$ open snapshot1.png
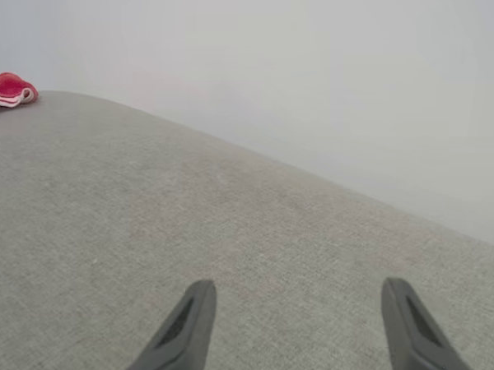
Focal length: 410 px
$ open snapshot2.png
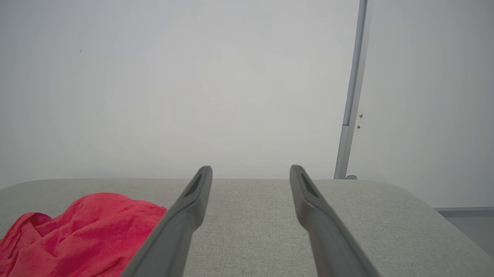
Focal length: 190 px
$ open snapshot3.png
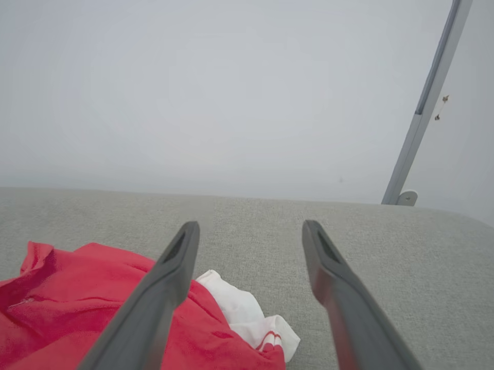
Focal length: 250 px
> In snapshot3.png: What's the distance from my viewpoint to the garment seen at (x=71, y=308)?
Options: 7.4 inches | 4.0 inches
7.4 inches
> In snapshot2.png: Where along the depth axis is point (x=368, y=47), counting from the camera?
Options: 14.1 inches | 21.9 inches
21.9 inches
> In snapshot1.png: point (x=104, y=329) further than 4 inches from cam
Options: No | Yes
Yes
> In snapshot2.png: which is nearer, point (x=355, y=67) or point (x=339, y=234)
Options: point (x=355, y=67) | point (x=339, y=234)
point (x=339, y=234)
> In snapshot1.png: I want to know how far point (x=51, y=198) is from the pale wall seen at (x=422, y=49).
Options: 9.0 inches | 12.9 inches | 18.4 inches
12.9 inches
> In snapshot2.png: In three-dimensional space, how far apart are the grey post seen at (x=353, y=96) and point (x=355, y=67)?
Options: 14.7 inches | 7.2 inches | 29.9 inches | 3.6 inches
3.6 inches
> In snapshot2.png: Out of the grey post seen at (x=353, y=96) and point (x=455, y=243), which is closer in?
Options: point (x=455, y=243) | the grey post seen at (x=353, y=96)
point (x=455, y=243)
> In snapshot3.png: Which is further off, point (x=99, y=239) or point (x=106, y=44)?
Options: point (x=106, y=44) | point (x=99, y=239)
point (x=106, y=44)
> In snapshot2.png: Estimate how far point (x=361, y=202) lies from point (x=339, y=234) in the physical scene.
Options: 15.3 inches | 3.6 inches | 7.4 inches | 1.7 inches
15.3 inches
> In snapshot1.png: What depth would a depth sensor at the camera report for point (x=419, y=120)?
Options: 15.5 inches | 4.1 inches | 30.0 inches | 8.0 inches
15.5 inches
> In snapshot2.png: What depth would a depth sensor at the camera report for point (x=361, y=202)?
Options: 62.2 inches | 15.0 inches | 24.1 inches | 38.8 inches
15.0 inches
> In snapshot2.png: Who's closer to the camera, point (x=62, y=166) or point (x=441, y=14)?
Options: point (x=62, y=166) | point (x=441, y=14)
point (x=441, y=14)
